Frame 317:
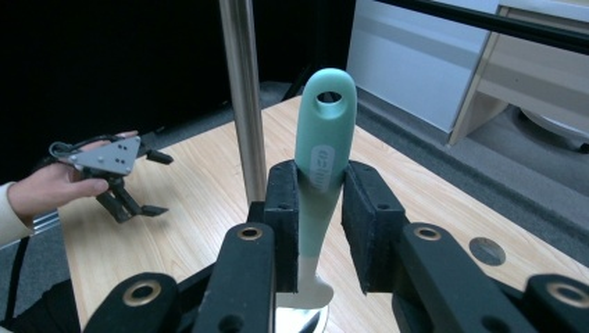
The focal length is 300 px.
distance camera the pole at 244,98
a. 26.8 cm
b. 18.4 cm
b.
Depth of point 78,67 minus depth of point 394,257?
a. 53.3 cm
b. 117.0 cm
b.
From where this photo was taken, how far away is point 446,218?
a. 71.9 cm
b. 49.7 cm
b.
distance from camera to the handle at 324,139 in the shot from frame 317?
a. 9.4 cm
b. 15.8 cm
a.
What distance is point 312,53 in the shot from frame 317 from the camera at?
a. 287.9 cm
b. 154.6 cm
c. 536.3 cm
b.
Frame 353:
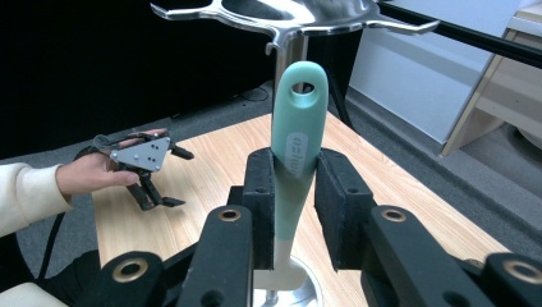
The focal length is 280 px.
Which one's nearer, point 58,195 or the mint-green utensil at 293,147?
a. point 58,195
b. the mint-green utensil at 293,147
b.
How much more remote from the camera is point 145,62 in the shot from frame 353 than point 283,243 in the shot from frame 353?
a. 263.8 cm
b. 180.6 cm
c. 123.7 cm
c.
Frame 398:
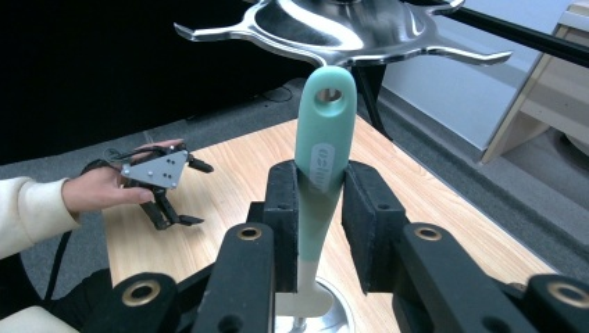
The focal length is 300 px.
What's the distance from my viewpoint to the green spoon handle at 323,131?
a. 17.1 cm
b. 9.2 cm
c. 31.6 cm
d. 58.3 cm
b.
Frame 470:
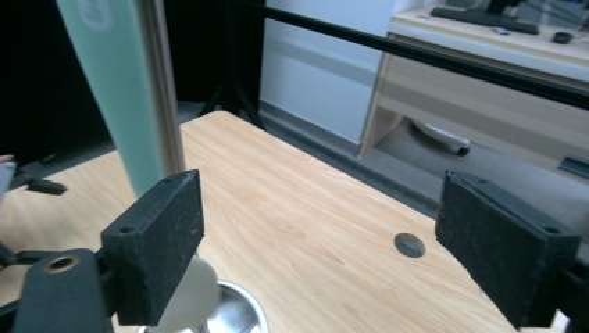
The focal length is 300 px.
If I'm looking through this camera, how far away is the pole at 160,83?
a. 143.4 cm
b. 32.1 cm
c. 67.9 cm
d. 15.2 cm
d.
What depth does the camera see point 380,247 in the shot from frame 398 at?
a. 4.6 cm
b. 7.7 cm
b.
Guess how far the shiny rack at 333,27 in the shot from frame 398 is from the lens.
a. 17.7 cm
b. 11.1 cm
b.
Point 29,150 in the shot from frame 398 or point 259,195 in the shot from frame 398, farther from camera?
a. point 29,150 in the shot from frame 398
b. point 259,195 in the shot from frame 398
a.
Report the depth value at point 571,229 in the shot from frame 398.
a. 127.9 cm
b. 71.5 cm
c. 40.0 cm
a.
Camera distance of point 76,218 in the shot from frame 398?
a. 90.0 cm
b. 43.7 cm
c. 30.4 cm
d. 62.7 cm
b.
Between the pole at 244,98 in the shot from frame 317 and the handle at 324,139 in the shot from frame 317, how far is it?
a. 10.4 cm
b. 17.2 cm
a.
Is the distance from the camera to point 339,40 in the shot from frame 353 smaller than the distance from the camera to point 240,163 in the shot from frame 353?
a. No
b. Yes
a.
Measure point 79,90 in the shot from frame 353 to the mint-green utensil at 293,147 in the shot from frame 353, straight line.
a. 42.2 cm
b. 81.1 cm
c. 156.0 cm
c.
